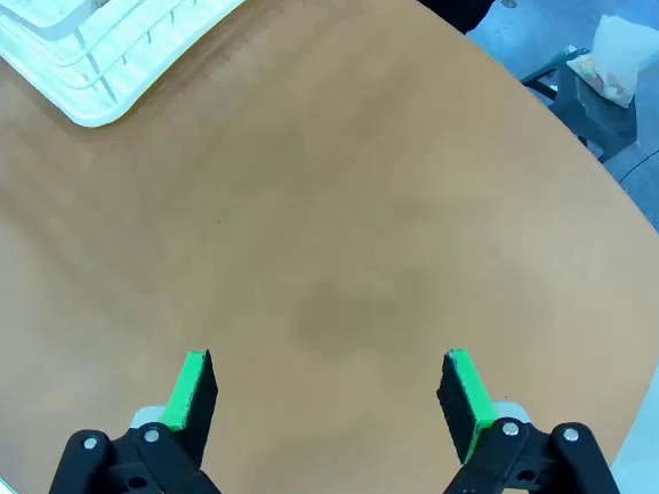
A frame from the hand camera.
1. Is the spot at pixel [13, 126] more distant from the camera than 6 in?
yes
2. Could you figure out which of the spot at pixel [382, 5] and the spot at pixel [154, 112] is farther away?
The spot at pixel [382, 5], by depth.
3. Give me the range from the camera to the spot at pixel [400, 339]. (in inches)
11.9 in from the camera.
